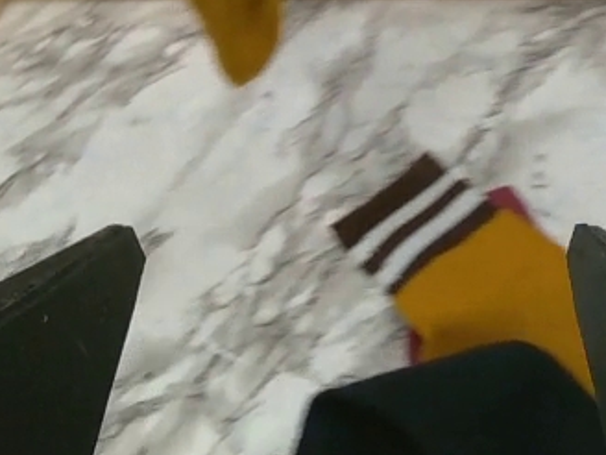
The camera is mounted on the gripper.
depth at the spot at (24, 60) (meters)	0.488
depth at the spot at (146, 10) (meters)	0.496
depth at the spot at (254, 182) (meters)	0.416
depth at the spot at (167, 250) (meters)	0.403
